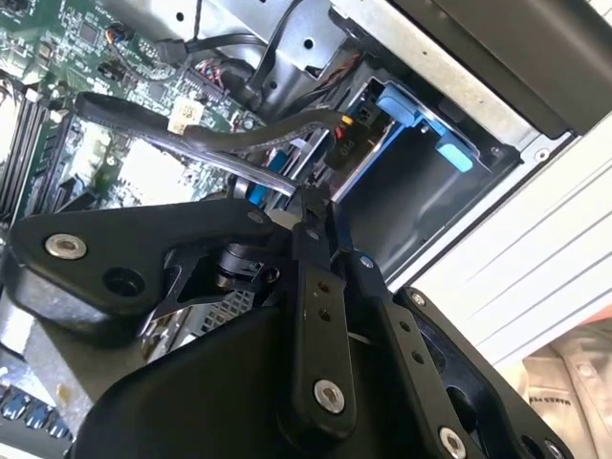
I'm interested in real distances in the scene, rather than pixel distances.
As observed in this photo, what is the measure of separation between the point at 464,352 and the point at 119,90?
0.304 metres

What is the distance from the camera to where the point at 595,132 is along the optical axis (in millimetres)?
297

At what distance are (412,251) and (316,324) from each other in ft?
0.406

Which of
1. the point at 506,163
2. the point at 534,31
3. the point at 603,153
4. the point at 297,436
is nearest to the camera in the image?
the point at 297,436

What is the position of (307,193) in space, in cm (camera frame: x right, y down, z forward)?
(0.1, -1.3, 14.4)

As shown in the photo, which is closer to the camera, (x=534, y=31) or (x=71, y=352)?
(x=71, y=352)

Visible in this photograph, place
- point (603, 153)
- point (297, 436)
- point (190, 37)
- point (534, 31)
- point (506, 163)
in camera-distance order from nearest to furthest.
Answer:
point (297, 436)
point (534, 31)
point (506, 163)
point (190, 37)
point (603, 153)

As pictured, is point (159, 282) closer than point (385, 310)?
Yes

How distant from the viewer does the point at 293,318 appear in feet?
0.264

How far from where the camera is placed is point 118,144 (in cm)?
31.5

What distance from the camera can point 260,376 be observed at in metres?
0.071

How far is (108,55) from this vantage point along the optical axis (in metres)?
0.281

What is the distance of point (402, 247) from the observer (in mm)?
203

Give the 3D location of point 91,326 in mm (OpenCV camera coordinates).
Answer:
(-38, 17, 67)

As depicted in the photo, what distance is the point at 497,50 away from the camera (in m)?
0.126

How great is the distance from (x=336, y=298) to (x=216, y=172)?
255 millimetres

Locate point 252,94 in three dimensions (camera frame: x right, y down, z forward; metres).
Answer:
(-0.040, -0.105, 0.293)

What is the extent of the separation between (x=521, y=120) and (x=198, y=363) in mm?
138

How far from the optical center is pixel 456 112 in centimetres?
14.5

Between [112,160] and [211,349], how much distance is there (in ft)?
0.991

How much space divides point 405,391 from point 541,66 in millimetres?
120

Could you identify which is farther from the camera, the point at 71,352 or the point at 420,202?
the point at 420,202

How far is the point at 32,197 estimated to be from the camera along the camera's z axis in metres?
0.329
